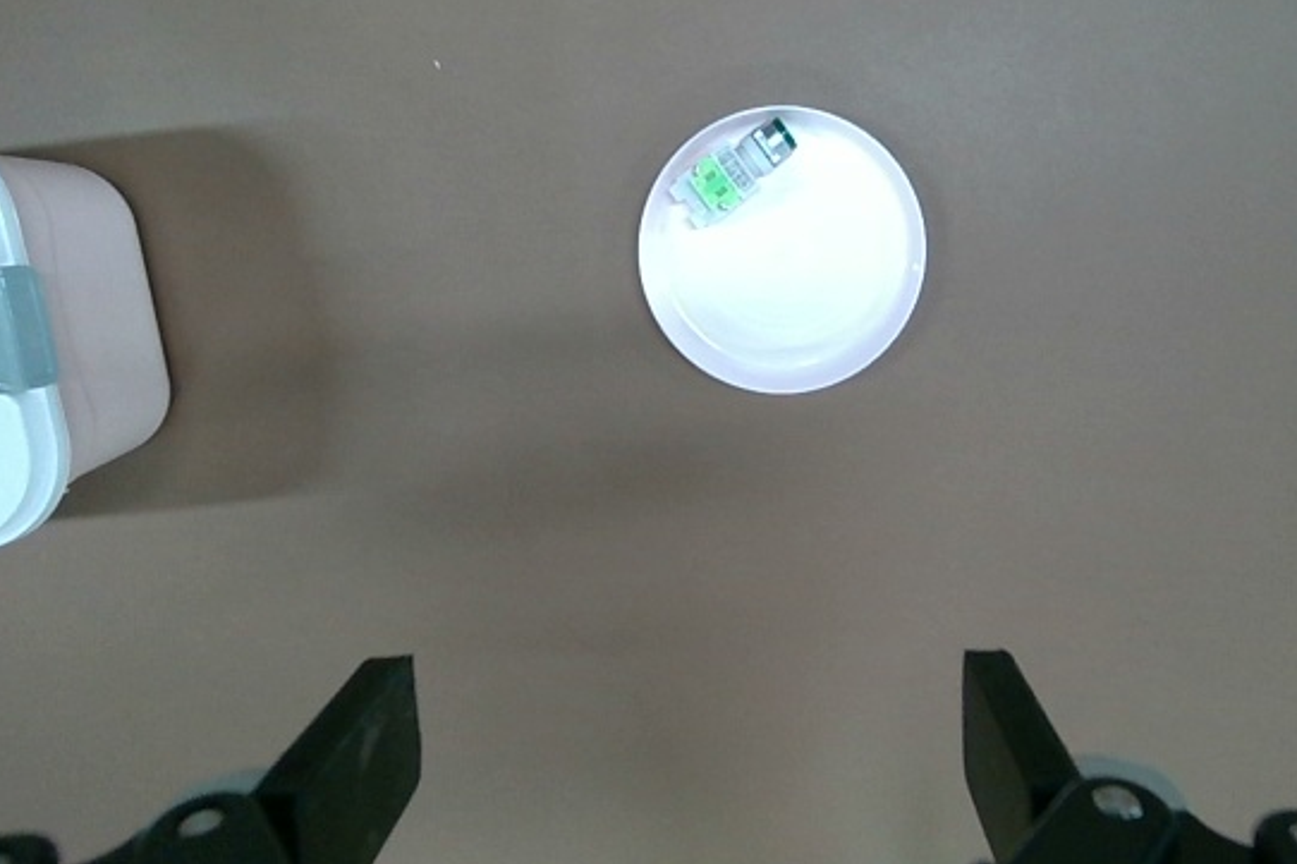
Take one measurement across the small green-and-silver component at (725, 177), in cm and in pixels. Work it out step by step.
True span: about 7.8 cm
Edges: (687, 207), (786, 131)
Span in the image = sqrt((786 - 687)^2 + (207 - 131)^2) = 125 px
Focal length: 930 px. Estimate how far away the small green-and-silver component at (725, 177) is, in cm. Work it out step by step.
Depth = focal length * true span / span in the image = 930 * 7.8 / 125 = 58.0 cm
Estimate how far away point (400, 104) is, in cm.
60.5
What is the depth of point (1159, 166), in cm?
59.3
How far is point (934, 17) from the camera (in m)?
0.58
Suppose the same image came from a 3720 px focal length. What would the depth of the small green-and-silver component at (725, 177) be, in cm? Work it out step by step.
Depth = focal length * true span / span in the image = 3720 * 7.8 / 125 = 232.1 cm
